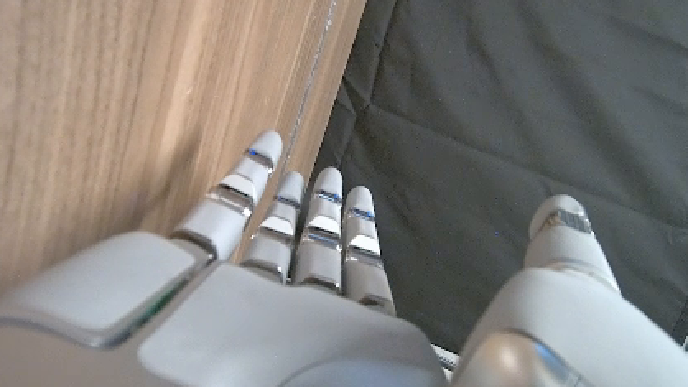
Prompt: Tell me if point x=568, y=155 is farther away than point x=122, y=228.
Response: yes

Prompt: More than 200 cm between the camera and point x=621, y=196?
Response: no

Prompt: What depth does the camera see point x=120, y=223 at?
Response: I'd estimate 16.1 cm.

Prompt: What's the distance from my viewpoint to point x=86, y=149?
Response: Maybe 12.7 cm.

Prompt: Work out how far point x=435, y=18 is from the camera's viewpoint.
Response: 64.3 cm from the camera.

Prompt: How far back from the lens is point x=525, y=121?
Response: Close to 65.9 cm.

